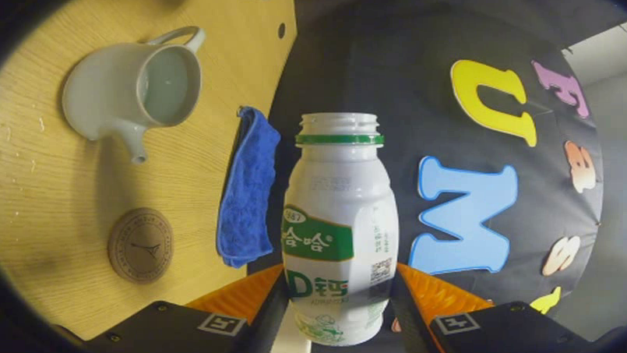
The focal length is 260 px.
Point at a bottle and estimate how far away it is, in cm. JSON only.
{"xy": [341, 213], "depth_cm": 10.3}
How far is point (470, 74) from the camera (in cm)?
58.8
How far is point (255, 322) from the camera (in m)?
0.086
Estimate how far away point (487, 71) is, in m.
0.584
